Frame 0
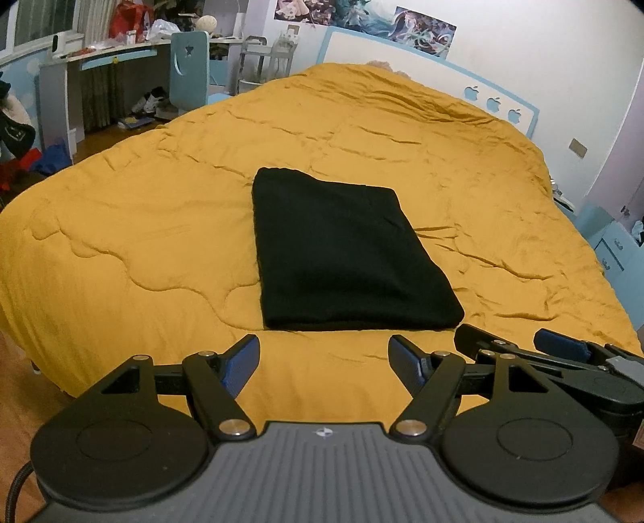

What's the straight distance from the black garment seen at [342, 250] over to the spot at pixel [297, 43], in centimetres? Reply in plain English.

Somewhere around 224 centimeters.

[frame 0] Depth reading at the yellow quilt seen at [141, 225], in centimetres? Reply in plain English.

The depth is 37 centimeters.

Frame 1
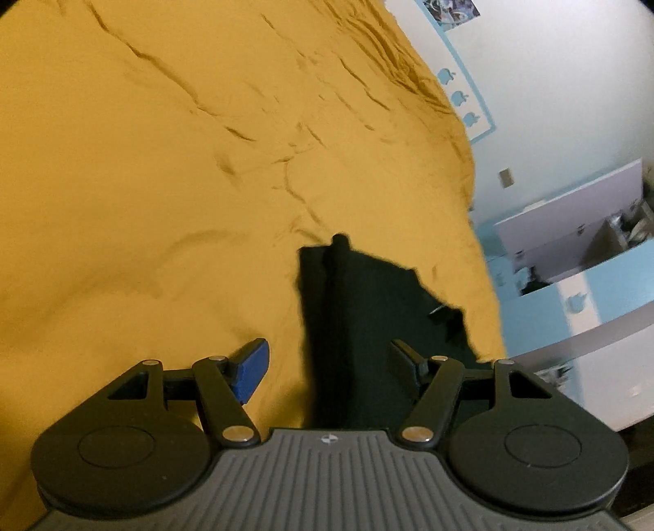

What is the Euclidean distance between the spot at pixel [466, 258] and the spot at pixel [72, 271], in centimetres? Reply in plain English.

Just about 86 centimeters.

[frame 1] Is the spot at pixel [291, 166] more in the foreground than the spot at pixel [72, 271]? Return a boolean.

false

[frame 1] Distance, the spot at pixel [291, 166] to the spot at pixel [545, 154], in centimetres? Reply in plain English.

Roughly 212 centimeters in a straight line.

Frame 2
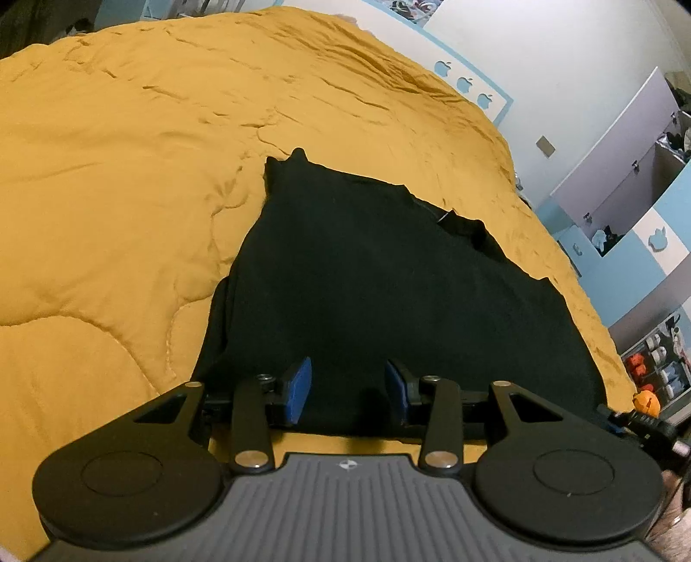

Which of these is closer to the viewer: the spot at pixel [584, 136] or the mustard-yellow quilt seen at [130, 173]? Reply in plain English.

Should be the mustard-yellow quilt seen at [130, 173].

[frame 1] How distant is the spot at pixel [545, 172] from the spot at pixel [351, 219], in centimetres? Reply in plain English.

That's roughly 214 centimeters.

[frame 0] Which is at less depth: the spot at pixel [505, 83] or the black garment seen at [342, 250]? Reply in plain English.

The black garment seen at [342, 250].

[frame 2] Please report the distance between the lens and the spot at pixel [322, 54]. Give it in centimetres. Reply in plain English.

Depth: 109 centimeters.

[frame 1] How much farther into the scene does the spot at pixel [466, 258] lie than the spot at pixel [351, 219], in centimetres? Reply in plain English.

49 centimeters.

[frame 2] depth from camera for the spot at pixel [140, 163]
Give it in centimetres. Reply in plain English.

I'd estimate 19 centimeters.

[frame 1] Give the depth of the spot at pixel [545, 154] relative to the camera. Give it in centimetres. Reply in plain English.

It's 158 centimeters away.

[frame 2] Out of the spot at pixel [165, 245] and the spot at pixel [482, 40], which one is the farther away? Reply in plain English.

The spot at pixel [482, 40] sits farther back.

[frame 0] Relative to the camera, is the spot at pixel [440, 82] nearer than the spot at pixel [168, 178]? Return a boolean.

false

